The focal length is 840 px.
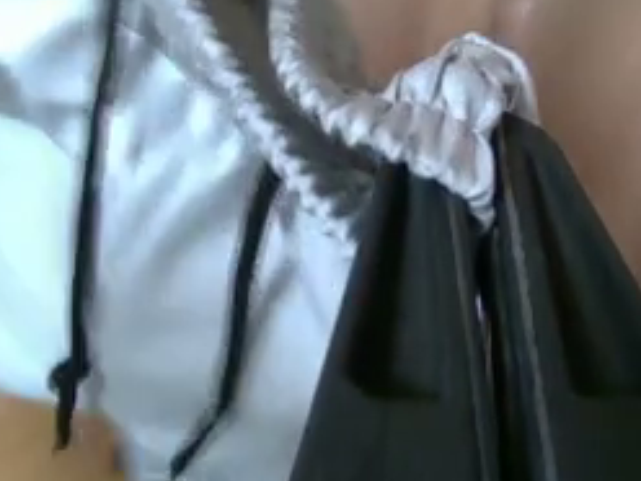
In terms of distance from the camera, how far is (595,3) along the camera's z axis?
0.640 metres

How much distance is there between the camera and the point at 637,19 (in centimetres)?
62.4

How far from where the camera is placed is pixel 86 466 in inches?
40.36

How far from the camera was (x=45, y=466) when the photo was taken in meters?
1.024

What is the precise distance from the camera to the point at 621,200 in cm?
77.2
